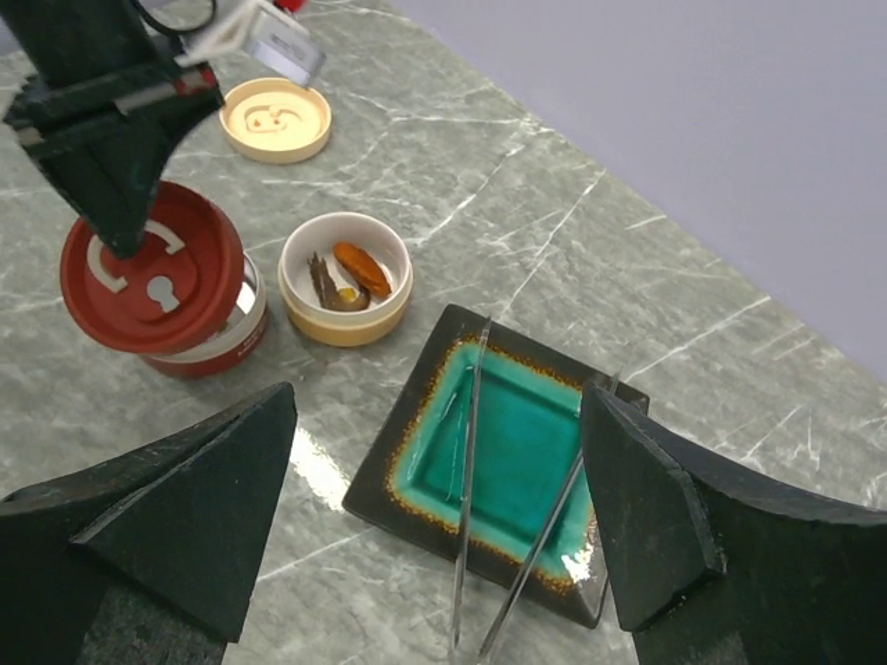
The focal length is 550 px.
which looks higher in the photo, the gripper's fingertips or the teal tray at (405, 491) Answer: In the photo, the gripper's fingertips appear higher than the teal tray at (405, 491).
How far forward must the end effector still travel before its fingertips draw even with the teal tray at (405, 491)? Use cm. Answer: Roughly 9.3 cm.
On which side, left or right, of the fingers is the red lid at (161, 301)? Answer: Left for the red lid at (161, 301).
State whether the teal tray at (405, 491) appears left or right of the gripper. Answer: Left, as far as I can tell.
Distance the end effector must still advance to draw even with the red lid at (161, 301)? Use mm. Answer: About 151 mm, forward only.
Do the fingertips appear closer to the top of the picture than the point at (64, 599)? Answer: Yes.
